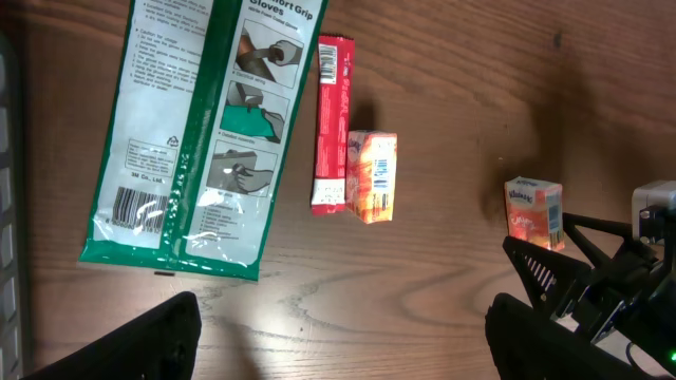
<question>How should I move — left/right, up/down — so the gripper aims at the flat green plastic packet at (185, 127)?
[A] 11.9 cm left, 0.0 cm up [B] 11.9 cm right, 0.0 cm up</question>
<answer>A</answer>
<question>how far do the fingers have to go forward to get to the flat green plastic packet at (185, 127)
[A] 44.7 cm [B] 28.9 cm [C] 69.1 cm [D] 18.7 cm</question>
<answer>D</answer>
